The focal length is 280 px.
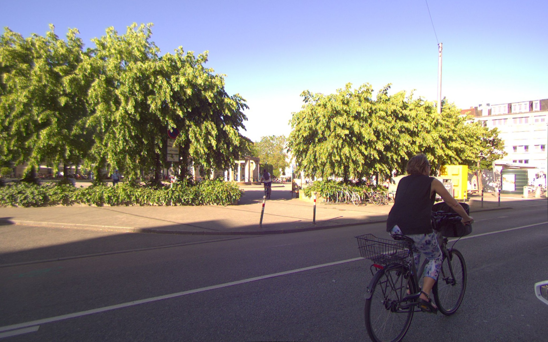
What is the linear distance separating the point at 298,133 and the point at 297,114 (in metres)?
1.95

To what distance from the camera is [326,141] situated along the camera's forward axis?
1543cm

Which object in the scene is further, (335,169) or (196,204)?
(335,169)

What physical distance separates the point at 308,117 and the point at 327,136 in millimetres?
1723

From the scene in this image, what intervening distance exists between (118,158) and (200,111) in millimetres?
4120

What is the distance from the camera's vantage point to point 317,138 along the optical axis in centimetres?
1693

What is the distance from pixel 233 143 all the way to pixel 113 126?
531cm

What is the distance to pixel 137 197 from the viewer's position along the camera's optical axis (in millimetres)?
13065

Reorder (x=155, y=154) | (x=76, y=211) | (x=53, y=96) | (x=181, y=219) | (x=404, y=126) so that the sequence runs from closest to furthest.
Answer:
(x=181, y=219) < (x=76, y=211) < (x=53, y=96) < (x=155, y=154) < (x=404, y=126)

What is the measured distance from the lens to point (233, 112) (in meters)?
15.1

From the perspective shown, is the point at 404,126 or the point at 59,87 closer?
the point at 59,87

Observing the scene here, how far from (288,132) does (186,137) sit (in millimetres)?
7213

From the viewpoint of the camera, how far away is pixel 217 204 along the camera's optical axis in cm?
1369

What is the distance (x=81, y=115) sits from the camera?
38.9 feet

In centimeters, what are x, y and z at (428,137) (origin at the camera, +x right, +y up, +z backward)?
(973, 218, -1790)

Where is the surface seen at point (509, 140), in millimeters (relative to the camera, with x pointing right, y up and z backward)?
(54584, 7437, -65765)

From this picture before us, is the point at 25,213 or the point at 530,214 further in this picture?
the point at 530,214

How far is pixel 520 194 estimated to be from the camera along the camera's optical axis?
25.5 meters

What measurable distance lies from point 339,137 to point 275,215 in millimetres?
7144

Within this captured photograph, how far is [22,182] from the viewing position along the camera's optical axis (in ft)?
39.6

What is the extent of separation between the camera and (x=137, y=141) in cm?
1278

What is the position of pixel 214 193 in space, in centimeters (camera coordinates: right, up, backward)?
(-305, -96, -1389)

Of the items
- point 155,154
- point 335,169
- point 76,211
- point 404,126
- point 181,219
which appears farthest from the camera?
point 404,126
